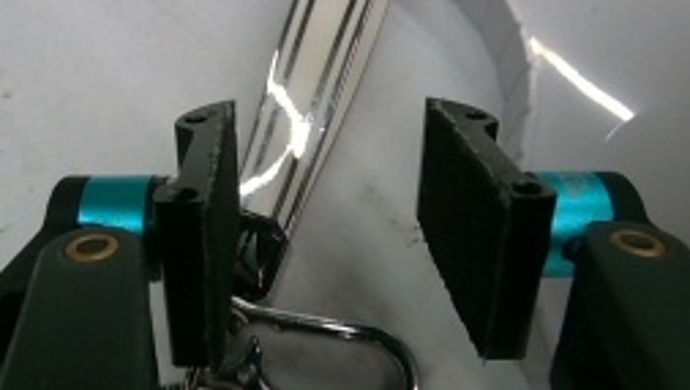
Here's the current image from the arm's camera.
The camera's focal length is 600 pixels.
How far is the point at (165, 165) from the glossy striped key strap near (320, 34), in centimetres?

4.5

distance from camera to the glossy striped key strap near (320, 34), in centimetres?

12.3

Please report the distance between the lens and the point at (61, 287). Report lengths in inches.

2.4

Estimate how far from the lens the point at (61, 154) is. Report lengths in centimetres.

13.2

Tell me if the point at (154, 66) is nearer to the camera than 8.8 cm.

No

